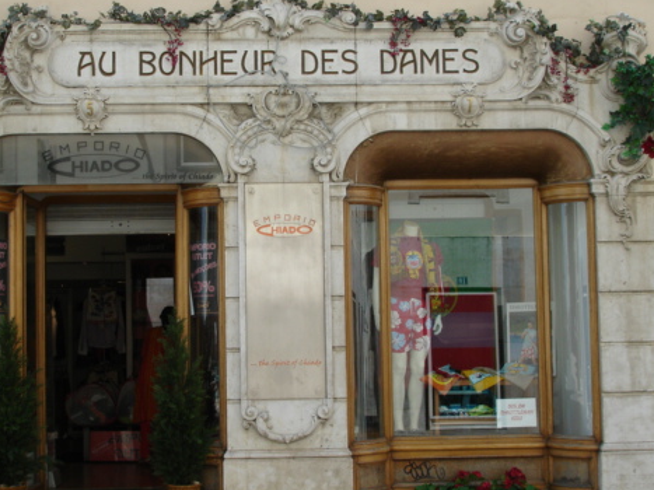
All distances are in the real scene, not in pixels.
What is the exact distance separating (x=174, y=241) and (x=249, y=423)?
210 centimetres

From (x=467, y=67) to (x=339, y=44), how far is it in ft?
3.48

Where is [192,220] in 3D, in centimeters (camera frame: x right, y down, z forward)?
(-112, -20, 932)

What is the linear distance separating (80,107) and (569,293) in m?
4.29

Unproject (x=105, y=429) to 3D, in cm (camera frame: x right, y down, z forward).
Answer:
(-233, 194, 1175)

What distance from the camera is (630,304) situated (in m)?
9.22

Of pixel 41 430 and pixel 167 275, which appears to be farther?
pixel 167 275

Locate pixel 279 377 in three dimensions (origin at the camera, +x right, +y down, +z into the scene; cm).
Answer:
(-38, 105, 893)

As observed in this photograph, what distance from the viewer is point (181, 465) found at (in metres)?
8.72

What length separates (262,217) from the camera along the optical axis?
900 cm

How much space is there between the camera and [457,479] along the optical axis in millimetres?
9188

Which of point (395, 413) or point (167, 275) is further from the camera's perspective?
point (167, 275)

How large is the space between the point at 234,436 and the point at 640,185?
3876 mm

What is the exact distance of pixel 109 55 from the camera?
903 centimetres

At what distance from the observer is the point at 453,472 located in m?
9.35

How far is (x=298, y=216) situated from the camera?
901 cm

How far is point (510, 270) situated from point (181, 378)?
299cm

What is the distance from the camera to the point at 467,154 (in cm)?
941

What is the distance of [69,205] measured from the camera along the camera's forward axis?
33.3 ft

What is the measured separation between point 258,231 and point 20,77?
226cm
